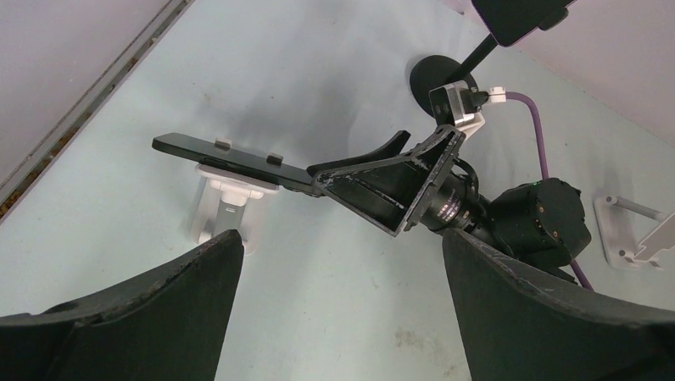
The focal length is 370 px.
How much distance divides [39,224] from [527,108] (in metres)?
0.663

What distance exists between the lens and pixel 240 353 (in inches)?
13.52

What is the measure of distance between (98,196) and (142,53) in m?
0.181

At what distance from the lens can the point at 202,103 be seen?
42.1 cm

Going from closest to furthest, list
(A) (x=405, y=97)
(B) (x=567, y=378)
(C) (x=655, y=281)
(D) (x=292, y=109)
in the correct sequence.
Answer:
(B) (x=567, y=378)
(D) (x=292, y=109)
(A) (x=405, y=97)
(C) (x=655, y=281)

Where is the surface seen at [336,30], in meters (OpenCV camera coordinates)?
(-0.002, -0.229, 0.522)

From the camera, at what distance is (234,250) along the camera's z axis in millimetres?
140

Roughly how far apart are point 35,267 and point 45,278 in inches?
0.50

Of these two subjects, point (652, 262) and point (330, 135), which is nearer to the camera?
point (330, 135)

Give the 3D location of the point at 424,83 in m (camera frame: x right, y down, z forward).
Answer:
(0.126, -0.155, 0.524)

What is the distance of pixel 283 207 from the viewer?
40.7 cm

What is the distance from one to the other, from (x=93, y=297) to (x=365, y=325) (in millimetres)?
339

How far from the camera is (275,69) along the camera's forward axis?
1.534 feet

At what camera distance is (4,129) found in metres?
0.336

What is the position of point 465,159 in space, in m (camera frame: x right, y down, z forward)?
(0.183, -0.044, 0.515)

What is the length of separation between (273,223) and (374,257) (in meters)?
0.122

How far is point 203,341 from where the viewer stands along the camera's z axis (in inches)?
4.34

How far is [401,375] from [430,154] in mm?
242

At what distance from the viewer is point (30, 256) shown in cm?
32.0

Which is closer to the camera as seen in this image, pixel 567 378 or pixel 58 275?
pixel 567 378

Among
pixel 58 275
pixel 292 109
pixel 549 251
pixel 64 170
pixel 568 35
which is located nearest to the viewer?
pixel 549 251

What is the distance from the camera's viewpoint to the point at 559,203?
11.79 inches

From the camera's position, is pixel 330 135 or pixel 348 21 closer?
pixel 330 135
